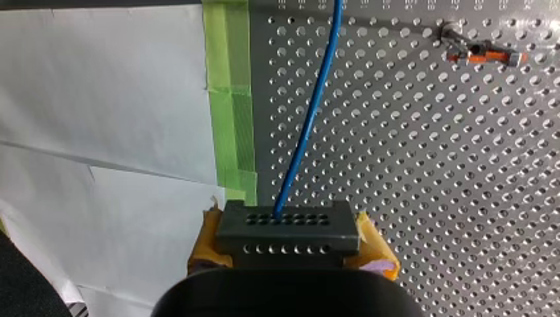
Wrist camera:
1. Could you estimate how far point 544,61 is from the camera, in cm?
It's about 36 centimetres away.
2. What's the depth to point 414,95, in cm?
Approximately 40 centimetres.
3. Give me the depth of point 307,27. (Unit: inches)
16 inches, roughly.
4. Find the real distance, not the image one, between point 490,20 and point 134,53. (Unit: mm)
It's about 368 millimetres.
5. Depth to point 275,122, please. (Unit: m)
0.44 metres, roughly.
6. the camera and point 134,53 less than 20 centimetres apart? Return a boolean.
false
